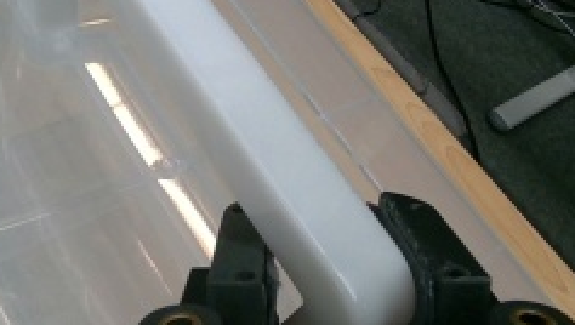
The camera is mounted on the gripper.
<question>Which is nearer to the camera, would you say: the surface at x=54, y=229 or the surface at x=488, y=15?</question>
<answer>The surface at x=54, y=229, I think.</answer>
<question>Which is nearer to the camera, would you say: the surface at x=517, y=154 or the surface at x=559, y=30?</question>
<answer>The surface at x=517, y=154, I think.</answer>
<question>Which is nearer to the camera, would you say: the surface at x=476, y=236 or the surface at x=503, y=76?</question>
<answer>The surface at x=476, y=236, I think.</answer>
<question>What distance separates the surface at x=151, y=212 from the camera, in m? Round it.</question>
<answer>It's roughly 0.3 metres from the lens.</answer>
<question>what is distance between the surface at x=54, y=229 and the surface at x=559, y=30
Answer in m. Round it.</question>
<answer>Around 1.8 metres, point to point.</answer>
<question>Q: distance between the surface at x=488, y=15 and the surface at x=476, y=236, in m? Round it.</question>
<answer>I'd say 1.4 metres.</answer>
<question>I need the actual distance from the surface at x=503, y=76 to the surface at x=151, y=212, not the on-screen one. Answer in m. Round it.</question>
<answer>About 1.4 metres.</answer>
